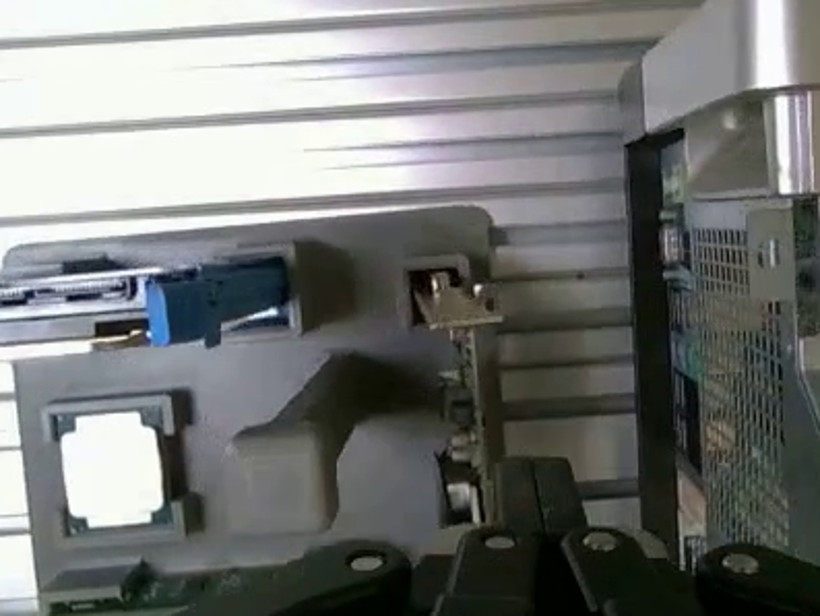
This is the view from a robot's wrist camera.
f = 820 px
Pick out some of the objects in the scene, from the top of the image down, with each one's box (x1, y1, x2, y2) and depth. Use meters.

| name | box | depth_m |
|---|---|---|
| metal bracket | [746, 207, 795, 302] | 0.223 |
| metal bracket | [413, 273, 502, 331] | 0.289 |
| green circuit board | [48, 568, 252, 616] | 0.352 |

